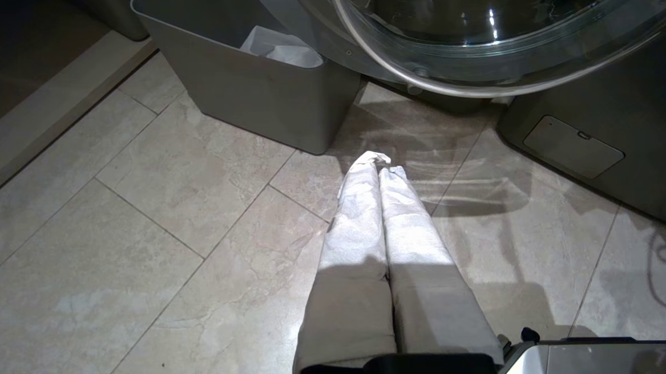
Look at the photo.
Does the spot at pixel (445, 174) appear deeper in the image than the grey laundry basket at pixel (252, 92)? yes
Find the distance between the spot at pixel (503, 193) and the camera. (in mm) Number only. 851
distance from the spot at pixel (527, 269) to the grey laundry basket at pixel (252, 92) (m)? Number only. 0.672
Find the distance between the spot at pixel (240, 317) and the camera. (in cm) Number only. 72.6
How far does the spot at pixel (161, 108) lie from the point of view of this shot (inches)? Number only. 36.8
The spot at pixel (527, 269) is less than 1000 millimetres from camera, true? yes
